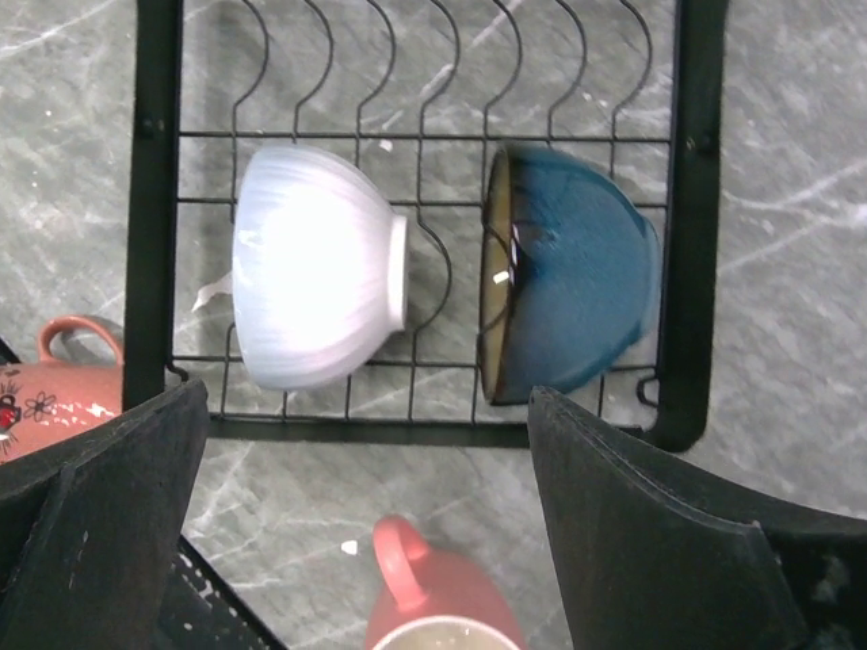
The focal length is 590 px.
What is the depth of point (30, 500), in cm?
7.7
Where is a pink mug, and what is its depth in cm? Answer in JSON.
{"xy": [442, 608], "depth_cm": 26.2}
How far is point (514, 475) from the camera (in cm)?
35.4
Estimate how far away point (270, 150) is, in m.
0.253
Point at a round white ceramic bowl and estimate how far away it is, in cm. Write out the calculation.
Position in the image: (319, 229)
Opposite edges: (317, 386), (321, 150)
Apparent span = √((321 - 317)² + (386 - 150)²) = 236 px
Physical span ≈ 10.3 cm
Distance from the camera = focal length · physical span / apparent span = 590 · 10.3 / 236 = 25.8 cm
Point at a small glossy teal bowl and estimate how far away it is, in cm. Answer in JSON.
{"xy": [569, 251], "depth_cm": 22.1}
